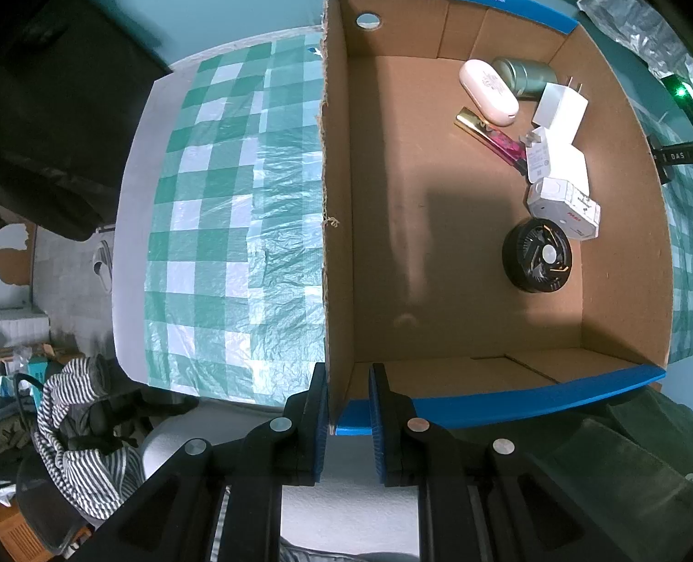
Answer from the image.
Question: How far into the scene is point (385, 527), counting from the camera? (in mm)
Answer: ~416 mm.

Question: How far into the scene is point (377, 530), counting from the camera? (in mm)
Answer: ~416 mm.

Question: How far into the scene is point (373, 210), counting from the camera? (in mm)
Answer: ~208 mm.

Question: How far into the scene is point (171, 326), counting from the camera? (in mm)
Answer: ~221 mm.

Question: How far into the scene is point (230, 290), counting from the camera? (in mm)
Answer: ~217 mm.

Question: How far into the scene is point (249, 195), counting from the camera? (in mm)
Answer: ~219 mm.

